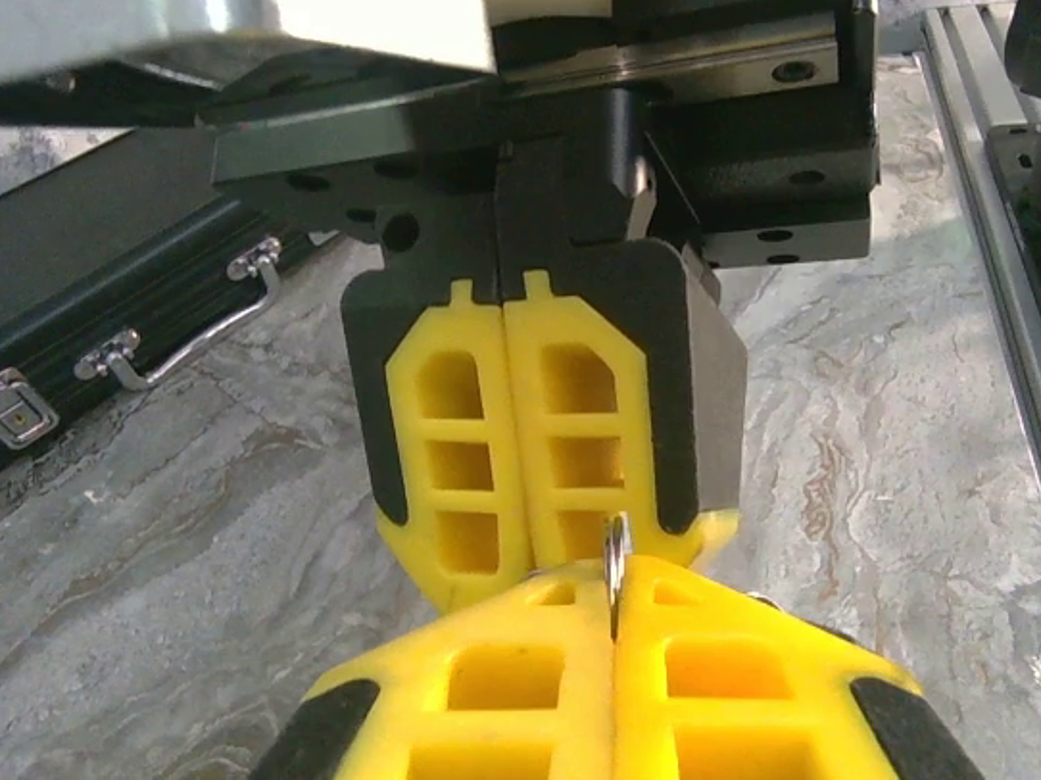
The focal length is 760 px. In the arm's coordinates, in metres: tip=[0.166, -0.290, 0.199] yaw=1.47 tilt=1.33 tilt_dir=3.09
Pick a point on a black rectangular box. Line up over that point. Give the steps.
Black rectangular box: at (91, 291)
Spot straight below the gripper: below the picture
Error right in the picture: about -0.299 m
Error up in the picture: about 0.263 m
Picture right, in the arm's axes = (cos(yaw), sin(yaw)) = (cos(1.47), sin(1.47)) = (0.101, 0.995)
Picture up, in the arm's axes = (-sin(yaw), cos(yaw)) = (-0.995, 0.101)
Move = error right * picture right + error up * picture up = -0.299 * (0.101, 0.995) + 0.263 * (-0.995, 0.101) = (-0.292, -0.271) m
Goal = tip + move = (0.166, -0.290) + (-0.292, -0.271) = (-0.126, -0.561) m
Length of the move = sqrt((-0.292)^2 + (-0.271)^2) = 0.398 m
Already lined up (within 0.02 m)? 0.398 >= 0.02, so no
